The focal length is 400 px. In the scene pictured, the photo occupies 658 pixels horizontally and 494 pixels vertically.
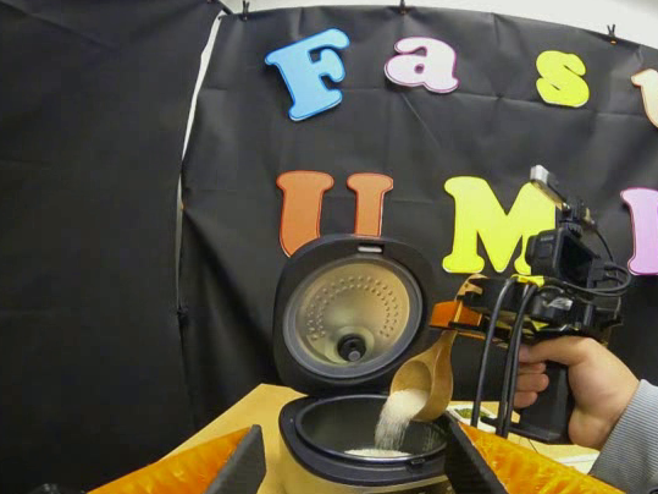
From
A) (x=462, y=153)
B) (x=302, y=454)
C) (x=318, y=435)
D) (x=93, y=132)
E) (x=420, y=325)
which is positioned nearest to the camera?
(x=302, y=454)

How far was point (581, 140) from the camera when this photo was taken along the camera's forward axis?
0.92 meters

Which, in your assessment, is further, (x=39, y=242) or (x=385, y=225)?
(x=385, y=225)

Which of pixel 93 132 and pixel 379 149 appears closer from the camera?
pixel 93 132

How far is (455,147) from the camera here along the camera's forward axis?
986 mm

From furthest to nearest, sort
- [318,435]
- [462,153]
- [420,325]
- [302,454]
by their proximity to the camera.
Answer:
[462,153] > [420,325] > [318,435] > [302,454]

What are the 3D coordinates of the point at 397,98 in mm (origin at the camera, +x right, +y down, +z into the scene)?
(184, -479, 1021)

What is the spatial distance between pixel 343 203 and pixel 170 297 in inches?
21.27

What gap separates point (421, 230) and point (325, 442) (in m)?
0.67

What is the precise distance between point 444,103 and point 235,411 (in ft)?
3.36

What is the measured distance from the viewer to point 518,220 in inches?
36.94

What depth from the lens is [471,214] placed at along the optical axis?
0.96 meters

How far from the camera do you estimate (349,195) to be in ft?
3.30

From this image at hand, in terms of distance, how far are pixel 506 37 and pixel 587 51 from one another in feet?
1.00

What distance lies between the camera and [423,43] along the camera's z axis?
102.1 cm

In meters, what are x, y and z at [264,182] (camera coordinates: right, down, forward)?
(-0.177, -0.196, 1.033)

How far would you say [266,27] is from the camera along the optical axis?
108.9 cm

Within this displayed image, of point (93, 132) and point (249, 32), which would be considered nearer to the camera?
point (93, 132)

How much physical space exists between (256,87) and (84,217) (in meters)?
0.65

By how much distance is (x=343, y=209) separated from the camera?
100.3 centimetres

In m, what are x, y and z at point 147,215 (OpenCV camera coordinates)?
(-0.463, -0.092, 0.912)

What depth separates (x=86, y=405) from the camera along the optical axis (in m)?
0.70

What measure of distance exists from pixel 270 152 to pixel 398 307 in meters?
0.70
